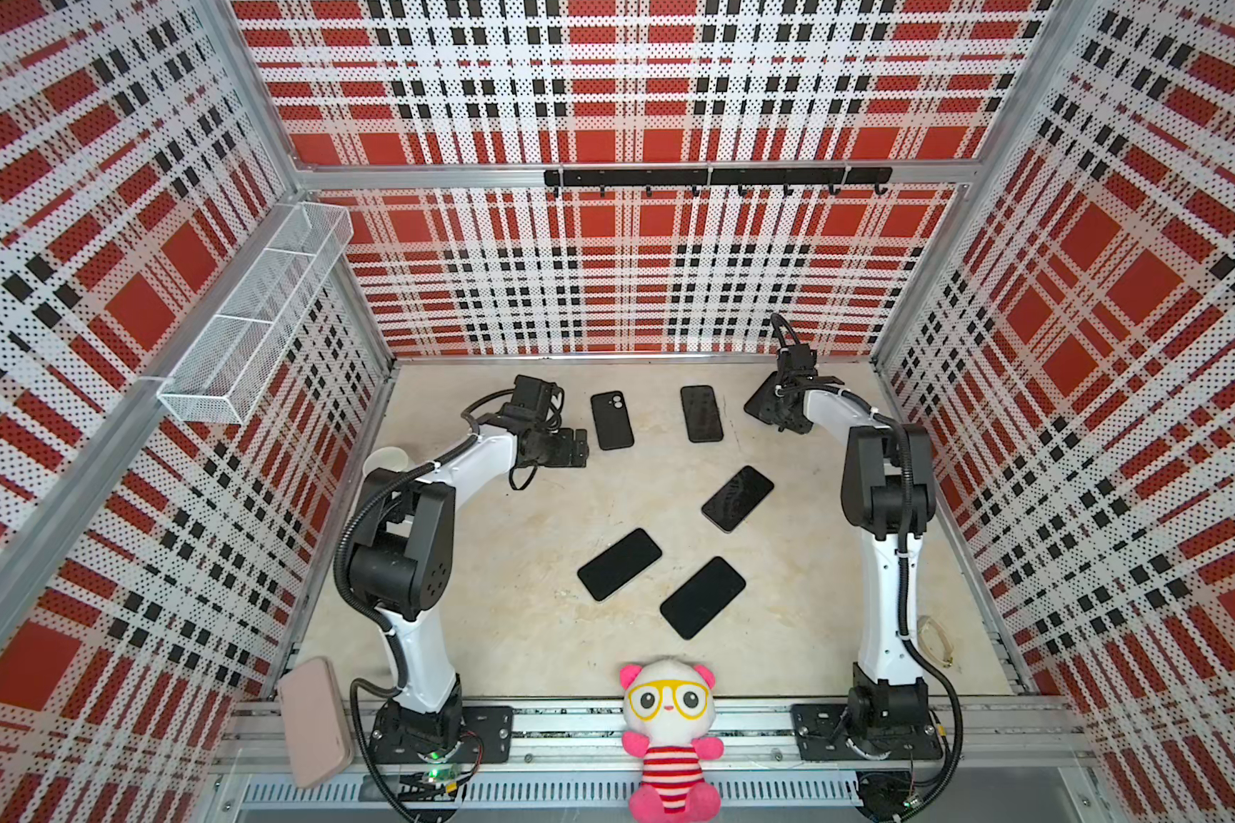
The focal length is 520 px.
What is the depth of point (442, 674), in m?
0.643
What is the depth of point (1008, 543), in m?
0.888
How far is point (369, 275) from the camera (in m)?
1.091
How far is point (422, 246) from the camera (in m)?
1.044
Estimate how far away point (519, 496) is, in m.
1.003
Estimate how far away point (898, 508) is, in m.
0.633
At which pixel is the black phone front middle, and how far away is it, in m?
(636, 550), 0.930 m
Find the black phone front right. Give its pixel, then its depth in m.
(715, 583), 0.895 m
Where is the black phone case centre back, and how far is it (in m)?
(614, 428), 1.100 m
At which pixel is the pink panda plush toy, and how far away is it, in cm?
(668, 707), 70.2 cm
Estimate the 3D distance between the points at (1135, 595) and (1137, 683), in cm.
11.2
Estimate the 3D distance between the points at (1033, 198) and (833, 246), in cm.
31.9
